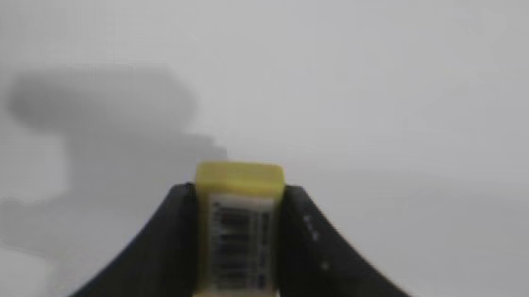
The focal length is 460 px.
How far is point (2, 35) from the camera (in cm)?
23.1
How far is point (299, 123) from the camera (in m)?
0.206
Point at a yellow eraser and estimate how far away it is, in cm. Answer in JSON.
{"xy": [238, 250], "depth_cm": 10.9}
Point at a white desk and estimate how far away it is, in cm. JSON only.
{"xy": [350, 29], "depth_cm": 19.8}
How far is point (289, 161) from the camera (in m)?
0.209
